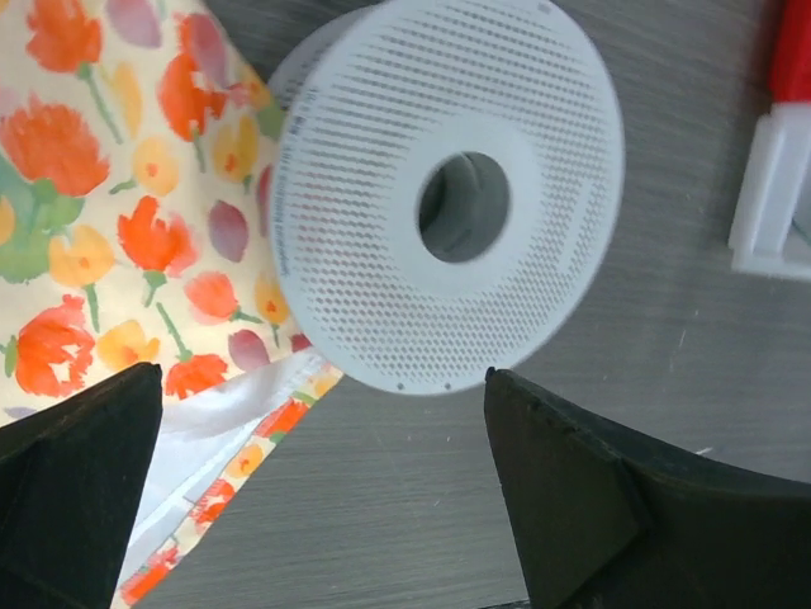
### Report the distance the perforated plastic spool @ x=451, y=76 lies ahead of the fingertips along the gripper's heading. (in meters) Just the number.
0.150

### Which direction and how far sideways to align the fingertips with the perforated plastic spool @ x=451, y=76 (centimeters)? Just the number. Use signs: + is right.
5.6

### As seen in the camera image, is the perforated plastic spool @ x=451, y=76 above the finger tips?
yes

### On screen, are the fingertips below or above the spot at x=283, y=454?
above

